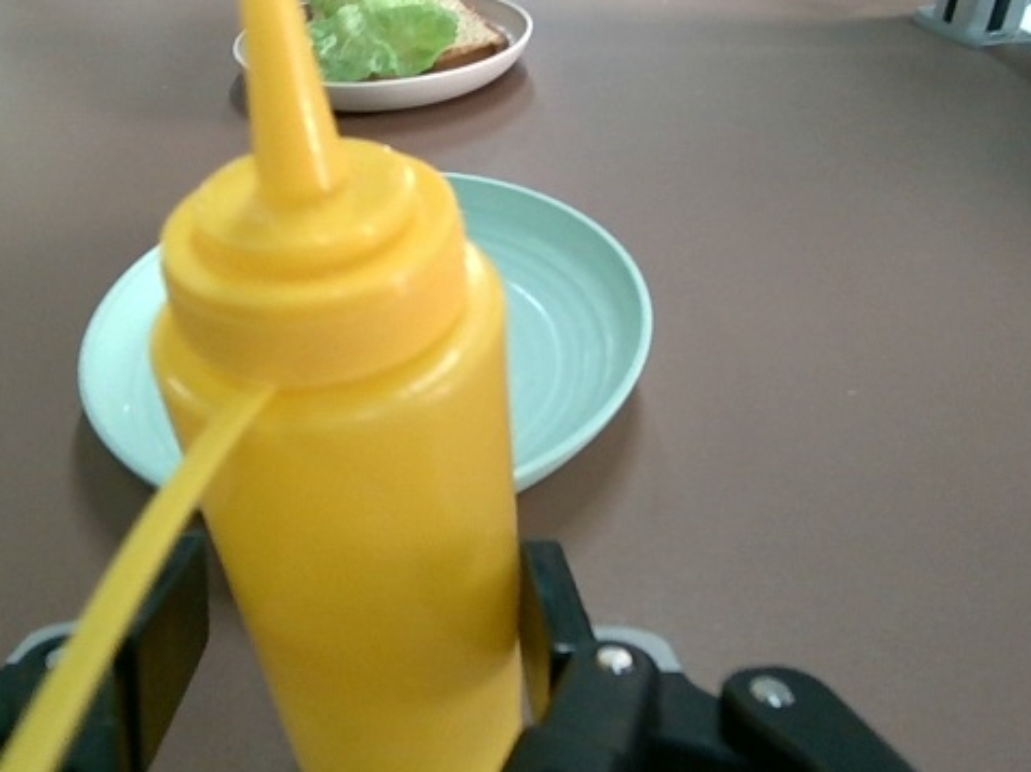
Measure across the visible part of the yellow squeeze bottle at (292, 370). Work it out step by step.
Real size ≈ 4.2 cm
Edges: (157, 378), (506, 359)
Size in the image = sqrt((506 - 157)^2 + (378 - 359)^2) = 350 px
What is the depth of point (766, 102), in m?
0.486
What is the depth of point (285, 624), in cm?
11.7
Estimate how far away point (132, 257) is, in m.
0.387
